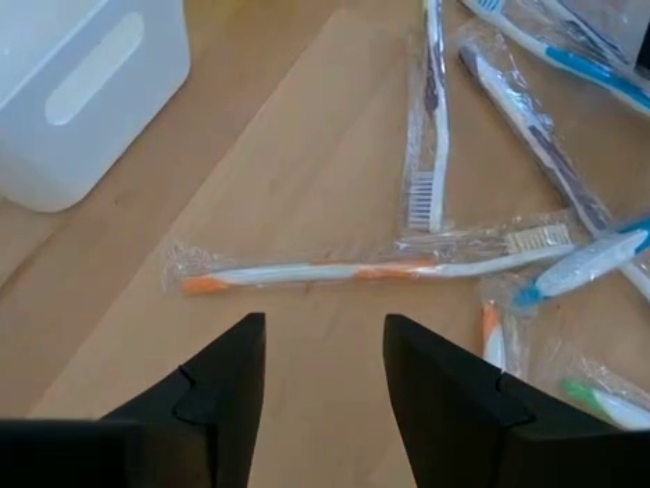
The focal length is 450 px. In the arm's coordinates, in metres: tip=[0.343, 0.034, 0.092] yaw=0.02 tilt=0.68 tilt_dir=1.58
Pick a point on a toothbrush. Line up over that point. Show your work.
Toothbrush: at (581, 67)
Going straight down, the gripper lands at: (302, 368)
Gap right in the picture: about 0.147 m
Gap up in the picture: about 0.151 m
Picture right, in the arm's axes = (cos(yaw), sin(yaw)) = (cos(0.02), sin(0.02)) = (1.000, 0.020)
Picture up, in the arm's axes = (-sin(yaw), cos(yaw)) = (-0.020, 1.000)
Move = gap right * picture right + gap up * picture up = 0.147 * (1.000, 0.020) + 0.151 * (-0.020, 1.000) = (0.144, 0.154) m
Goal = tip + move = (0.343, 0.034) + (0.144, 0.154) = (0.487, 0.188) m
Distance to move = sqrt(0.144^2 + 0.154^2) = 0.211 m
Lined up already (within 0.02 m)? 0.211 >= 0.02, so no
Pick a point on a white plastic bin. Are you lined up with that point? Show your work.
White plastic bin: at (10, 113)
Going straight down, the gripper lands at: (302, 368)
Gap right in the picture: about -0.104 m
Gap up in the picture: about 0.080 m
Picture right, in the arm's axes = (cos(yaw), sin(yaw)) = (cos(0.02), sin(0.02)) = (1.000, 0.020)
Picture up, in the arm's axes = (-sin(yaw), cos(yaw)) = (-0.020, 1.000)
Move = gap right * picture right + gap up * picture up = -0.104 * (1.000, 0.020) + 0.080 * (-0.020, 1.000) = (-0.106, 0.078) m
Goal = tip + move = (0.343, 0.034) + (-0.106, 0.078) = (0.237, 0.112) m
Distance to move = sqrt((-0.106)^2 + 0.078^2) = 0.132 m
Lined up (within 0.02 m)? 0.132 >= 0.02, so no
